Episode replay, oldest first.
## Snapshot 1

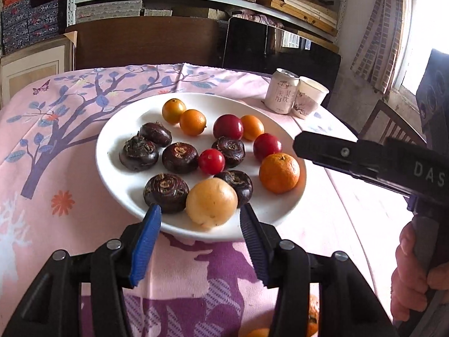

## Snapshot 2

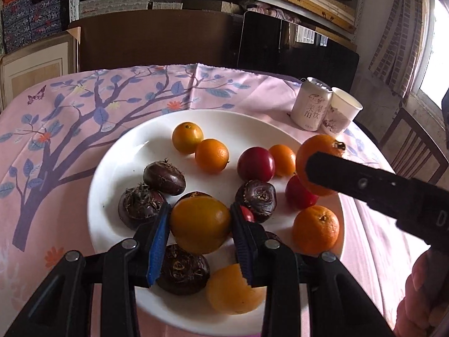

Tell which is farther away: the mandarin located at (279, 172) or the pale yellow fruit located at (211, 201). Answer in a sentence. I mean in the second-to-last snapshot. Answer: Of the mandarin located at (279, 172) and the pale yellow fruit located at (211, 201), the more remote from the camera is the mandarin.
